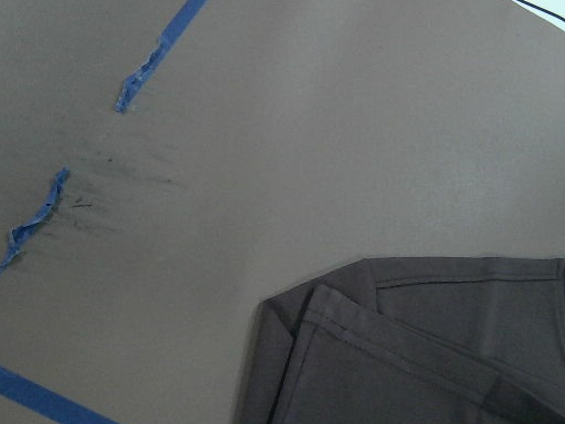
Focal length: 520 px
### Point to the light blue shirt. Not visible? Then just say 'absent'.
absent

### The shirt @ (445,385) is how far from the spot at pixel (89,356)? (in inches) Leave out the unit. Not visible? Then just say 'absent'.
7.2

